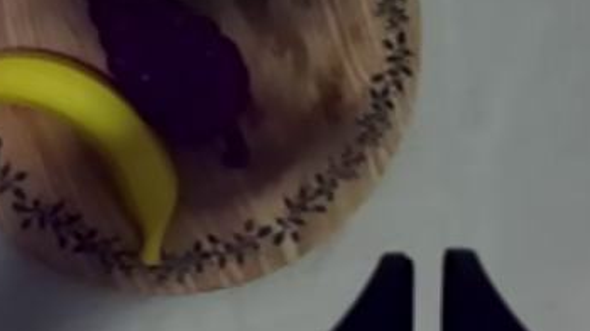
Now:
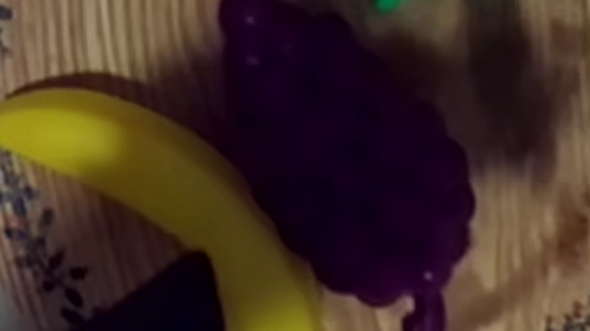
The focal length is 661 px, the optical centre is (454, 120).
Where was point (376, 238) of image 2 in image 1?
[188, 94]
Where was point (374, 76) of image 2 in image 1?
[171, 4]
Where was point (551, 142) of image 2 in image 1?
[300, 40]
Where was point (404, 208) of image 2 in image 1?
[200, 72]
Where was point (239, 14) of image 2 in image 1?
out of view
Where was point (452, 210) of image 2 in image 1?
[230, 71]
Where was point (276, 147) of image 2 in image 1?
[123, 51]
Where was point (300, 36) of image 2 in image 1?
out of view
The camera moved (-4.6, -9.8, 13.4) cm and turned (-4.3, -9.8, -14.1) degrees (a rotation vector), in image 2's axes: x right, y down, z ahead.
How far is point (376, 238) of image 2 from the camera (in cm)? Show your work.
Match in image 1: (188, 94)
Lens distortion: too large to triangulate
Depth ≈ 19.4 cm
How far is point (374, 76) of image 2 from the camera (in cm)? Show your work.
Match in image 1: (171, 4)
Lens distortion: too large to triangulate
Depth ≈ 19.4 cm
